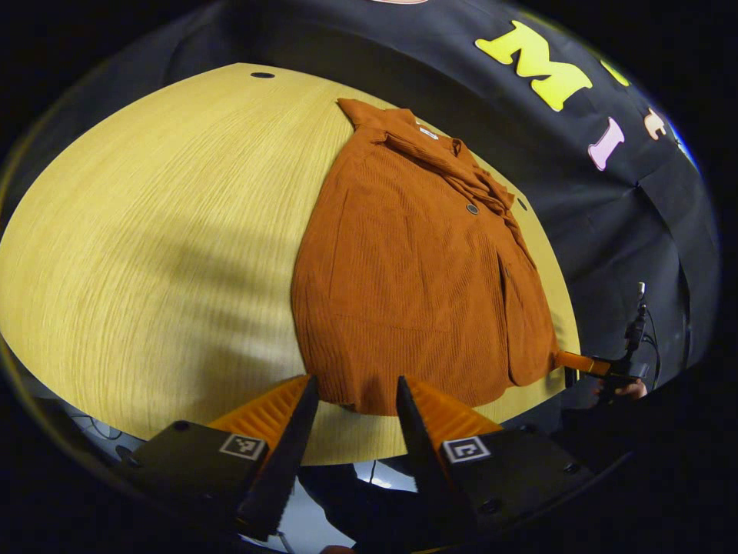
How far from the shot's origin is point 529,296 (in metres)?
0.343

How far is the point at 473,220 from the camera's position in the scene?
13.22 inches

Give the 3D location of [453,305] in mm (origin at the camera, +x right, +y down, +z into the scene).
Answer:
(86, 32, 236)

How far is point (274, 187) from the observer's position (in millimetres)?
189

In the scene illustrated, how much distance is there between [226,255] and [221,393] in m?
0.100

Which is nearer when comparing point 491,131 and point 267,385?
point 267,385

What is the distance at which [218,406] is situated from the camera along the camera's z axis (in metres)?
0.102

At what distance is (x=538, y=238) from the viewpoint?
626 mm

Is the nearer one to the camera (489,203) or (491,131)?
(489,203)

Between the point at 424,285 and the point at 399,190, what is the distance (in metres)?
0.131

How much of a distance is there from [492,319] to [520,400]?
15.5 cm

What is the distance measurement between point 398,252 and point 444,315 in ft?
0.264

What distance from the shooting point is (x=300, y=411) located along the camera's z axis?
0.319 feet

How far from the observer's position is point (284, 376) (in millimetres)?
133

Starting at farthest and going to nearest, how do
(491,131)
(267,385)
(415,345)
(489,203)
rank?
(491,131), (489,203), (415,345), (267,385)

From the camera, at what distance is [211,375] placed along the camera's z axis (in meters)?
0.109

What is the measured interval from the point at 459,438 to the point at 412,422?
32 mm

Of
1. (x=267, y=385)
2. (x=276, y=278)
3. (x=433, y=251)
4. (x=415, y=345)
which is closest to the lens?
(x=267, y=385)

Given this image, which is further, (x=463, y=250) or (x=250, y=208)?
(x=463, y=250)

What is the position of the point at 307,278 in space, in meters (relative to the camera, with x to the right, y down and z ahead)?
(-0.043, 0.001, 0.167)

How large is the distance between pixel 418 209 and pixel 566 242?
117.5 centimetres

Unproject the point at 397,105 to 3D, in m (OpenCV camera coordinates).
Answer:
(0.078, -0.521, 0.505)

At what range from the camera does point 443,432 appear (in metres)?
0.078
